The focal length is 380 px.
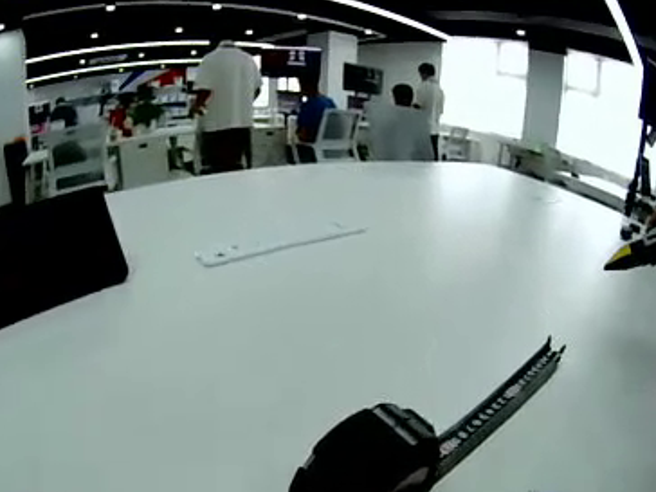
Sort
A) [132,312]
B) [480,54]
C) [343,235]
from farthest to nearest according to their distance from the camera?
[480,54]
[343,235]
[132,312]

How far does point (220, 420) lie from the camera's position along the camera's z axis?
0.860 ft

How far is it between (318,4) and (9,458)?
614.8 cm

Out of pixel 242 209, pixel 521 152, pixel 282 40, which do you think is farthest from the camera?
pixel 282 40

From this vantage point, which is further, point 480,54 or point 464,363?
point 480,54

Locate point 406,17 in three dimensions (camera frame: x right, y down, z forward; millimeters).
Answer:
(1209, -3569, 5048)

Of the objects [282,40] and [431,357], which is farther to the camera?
[282,40]

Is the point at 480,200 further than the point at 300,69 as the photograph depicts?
No

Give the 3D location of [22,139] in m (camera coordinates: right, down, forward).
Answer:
(-3.623, -1.501, 3.439)

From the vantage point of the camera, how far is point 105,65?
17.830ft

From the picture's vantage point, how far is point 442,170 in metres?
1.370

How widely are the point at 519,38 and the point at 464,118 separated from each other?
5.676ft

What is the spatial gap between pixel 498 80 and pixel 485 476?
6.347 metres

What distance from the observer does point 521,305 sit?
462mm

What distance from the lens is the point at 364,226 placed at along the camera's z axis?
2.276 ft

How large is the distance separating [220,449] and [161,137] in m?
3.676

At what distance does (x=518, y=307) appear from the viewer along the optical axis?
458mm

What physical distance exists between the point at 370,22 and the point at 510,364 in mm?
6572

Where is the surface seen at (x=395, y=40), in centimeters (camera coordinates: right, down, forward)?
(127.3, -390.3, 637.9)

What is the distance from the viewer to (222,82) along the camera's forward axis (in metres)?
2.724

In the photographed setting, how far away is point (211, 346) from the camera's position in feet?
1.138

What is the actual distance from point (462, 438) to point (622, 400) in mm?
212

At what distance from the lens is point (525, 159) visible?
457.1 centimetres
